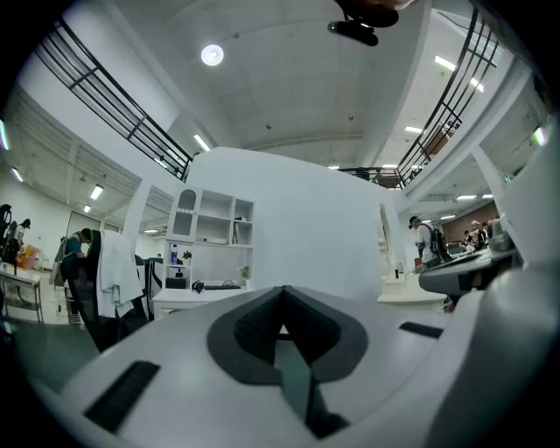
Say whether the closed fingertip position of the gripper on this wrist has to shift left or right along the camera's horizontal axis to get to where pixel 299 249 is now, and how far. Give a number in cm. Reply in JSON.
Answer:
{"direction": "right", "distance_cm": 23.6}

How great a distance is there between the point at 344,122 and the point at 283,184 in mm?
4906

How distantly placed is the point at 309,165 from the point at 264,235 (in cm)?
139.1

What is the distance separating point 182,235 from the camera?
1.164m

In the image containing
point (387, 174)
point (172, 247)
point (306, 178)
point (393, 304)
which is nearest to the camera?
point (393, 304)

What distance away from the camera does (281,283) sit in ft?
5.431

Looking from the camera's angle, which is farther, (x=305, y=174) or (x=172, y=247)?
(x=305, y=174)

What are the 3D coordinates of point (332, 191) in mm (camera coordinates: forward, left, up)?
(1910, -784, 490)

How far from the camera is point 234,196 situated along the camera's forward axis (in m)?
1.643

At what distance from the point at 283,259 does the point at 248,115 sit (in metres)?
5.257

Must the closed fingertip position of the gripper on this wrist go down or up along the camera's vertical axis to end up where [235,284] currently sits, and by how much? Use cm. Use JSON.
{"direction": "down", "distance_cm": 71.7}

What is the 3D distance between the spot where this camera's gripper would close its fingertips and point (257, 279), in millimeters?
1789

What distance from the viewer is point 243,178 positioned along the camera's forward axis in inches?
90.10

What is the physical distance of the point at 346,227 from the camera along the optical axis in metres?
1.720

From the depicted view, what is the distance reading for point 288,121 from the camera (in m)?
4.442

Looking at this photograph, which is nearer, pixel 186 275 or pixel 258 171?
pixel 186 275

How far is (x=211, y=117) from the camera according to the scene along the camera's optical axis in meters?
3.346

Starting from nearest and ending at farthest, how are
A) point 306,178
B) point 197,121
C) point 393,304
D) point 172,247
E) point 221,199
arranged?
1. point 393,304
2. point 172,247
3. point 221,199
4. point 306,178
5. point 197,121

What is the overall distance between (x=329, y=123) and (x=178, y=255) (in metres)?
6.351

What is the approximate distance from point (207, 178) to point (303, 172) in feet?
6.409

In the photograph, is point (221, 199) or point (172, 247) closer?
point (172, 247)

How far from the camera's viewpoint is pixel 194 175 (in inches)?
103.22

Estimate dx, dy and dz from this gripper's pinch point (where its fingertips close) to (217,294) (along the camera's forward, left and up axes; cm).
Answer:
(97.5, 61.4, -62.1)

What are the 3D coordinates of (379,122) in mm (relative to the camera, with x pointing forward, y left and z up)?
(3705, -3835, 3948)

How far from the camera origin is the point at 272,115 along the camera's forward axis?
4145mm

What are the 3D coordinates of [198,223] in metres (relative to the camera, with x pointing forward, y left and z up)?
(1.415, 0.991, -0.005)

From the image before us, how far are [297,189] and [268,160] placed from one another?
0.872m
